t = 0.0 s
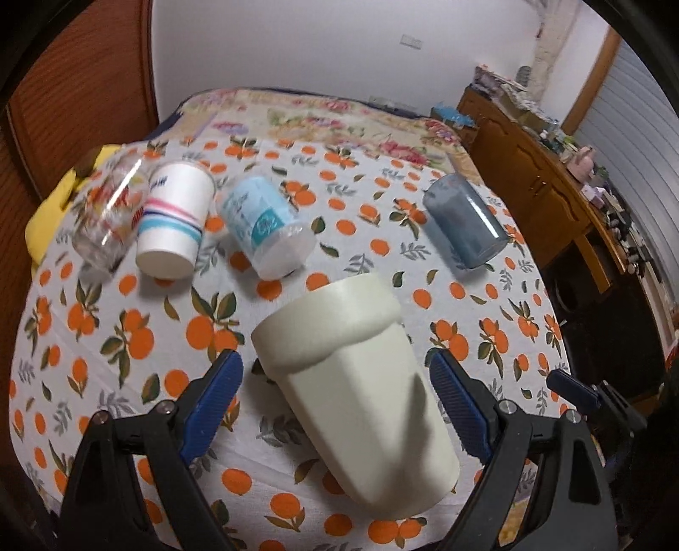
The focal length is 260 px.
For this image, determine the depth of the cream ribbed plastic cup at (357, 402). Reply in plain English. It's roughly 0.106 m from the lens.
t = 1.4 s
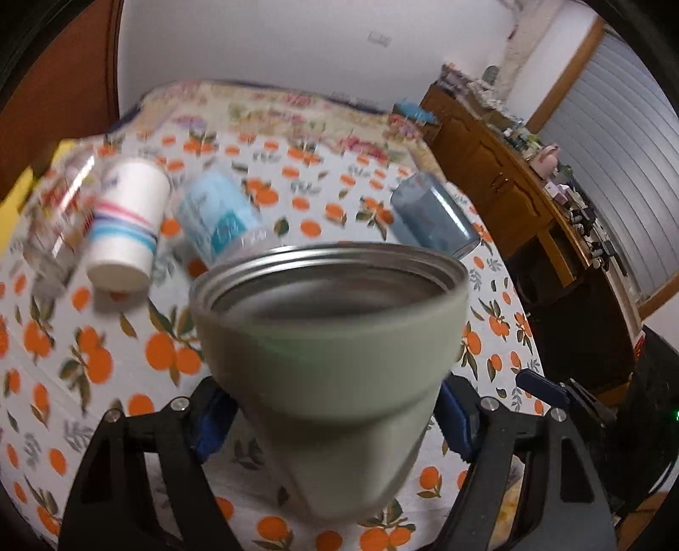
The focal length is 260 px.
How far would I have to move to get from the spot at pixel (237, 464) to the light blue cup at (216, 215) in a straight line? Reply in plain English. I'd say 0.161 m.
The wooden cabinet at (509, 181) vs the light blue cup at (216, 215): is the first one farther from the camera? yes
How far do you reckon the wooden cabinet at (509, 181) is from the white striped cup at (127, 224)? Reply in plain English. Estimated: 1.609 m.
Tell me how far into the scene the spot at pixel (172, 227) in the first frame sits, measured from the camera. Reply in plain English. The depth is 0.159 m.
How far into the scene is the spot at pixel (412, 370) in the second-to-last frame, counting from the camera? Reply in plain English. 0.119 m.
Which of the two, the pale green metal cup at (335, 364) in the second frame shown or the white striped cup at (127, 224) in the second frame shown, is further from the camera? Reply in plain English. The white striped cup, it's more distant.
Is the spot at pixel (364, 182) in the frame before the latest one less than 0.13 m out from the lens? no
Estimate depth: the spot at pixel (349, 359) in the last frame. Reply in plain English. About 0.054 m from the camera.
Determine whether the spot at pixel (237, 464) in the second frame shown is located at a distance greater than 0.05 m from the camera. yes
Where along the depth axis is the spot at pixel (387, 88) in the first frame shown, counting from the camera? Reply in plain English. About 1.637 m.
